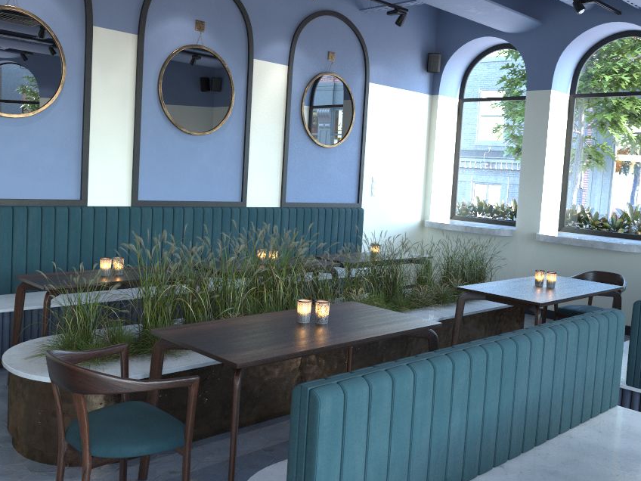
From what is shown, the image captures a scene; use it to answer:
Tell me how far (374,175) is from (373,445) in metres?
6.46

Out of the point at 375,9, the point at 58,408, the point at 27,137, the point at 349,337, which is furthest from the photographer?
the point at 375,9

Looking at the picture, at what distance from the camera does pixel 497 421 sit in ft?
8.57

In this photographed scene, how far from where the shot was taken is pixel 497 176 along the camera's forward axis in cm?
888

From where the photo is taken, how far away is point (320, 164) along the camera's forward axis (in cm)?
770

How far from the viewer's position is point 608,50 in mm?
7771

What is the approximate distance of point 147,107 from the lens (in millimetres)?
6096

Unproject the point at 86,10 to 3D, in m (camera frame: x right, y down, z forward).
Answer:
(-1.95, -1.92, 5.58)

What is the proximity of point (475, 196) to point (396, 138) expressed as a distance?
1.46 m

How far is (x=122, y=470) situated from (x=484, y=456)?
5.52 ft

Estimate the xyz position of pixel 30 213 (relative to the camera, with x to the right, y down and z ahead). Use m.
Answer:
(-2.33, -0.22, 5.41)

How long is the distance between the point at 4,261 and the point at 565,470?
442 cm

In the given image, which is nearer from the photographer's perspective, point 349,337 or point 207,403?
point 349,337

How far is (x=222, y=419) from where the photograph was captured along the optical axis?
395 cm

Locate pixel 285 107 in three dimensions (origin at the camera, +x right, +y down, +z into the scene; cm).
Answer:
(-38, -144, 723)

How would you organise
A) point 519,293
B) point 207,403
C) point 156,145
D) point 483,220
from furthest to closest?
point 483,220, point 156,145, point 519,293, point 207,403

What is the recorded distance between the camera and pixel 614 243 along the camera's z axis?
7.02 metres

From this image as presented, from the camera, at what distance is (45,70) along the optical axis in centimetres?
542

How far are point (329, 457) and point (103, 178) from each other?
4.53m

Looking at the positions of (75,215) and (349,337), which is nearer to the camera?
(349,337)

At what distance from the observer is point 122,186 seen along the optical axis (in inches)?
237

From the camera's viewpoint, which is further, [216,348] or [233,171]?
[233,171]

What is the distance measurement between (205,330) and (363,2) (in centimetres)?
570
